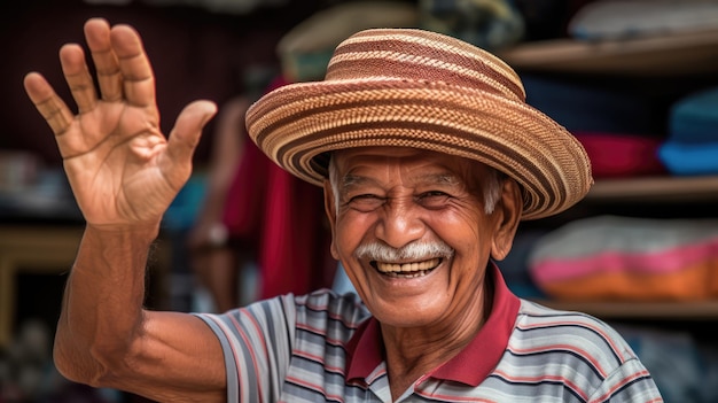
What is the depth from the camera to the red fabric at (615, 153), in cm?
295.7
